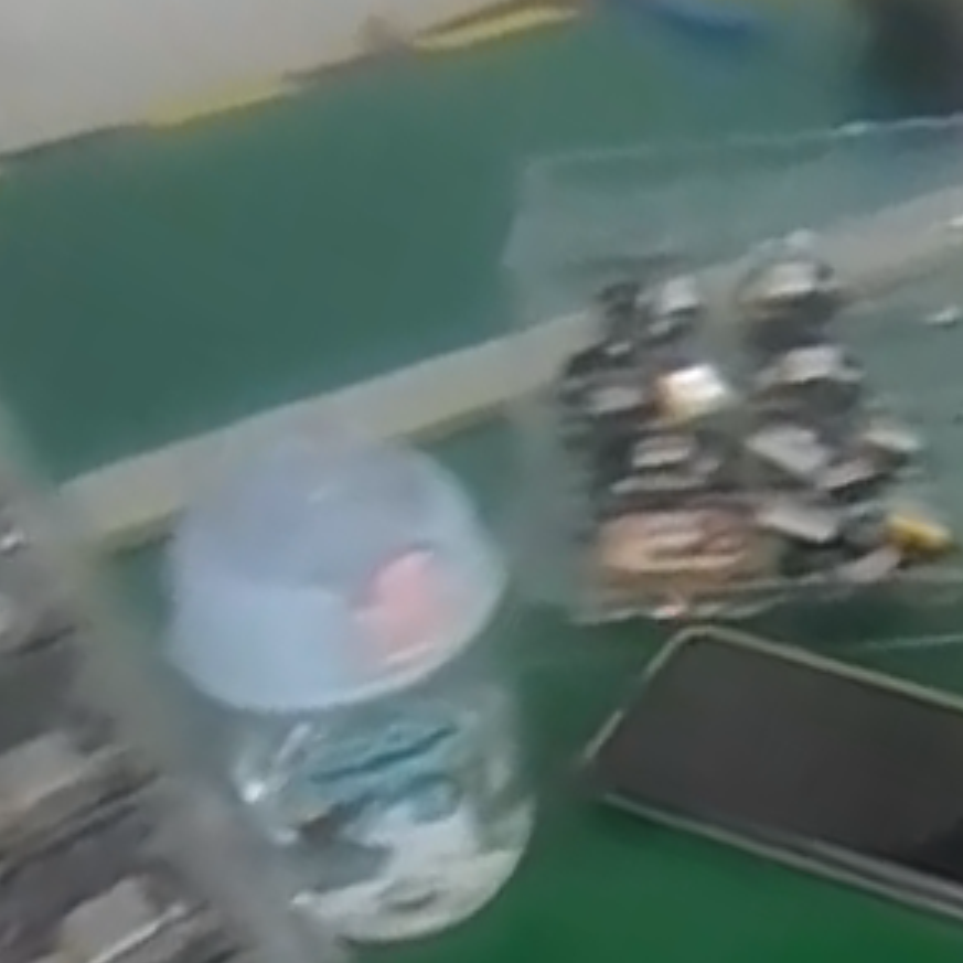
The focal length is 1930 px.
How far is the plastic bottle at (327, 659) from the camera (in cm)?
51.3
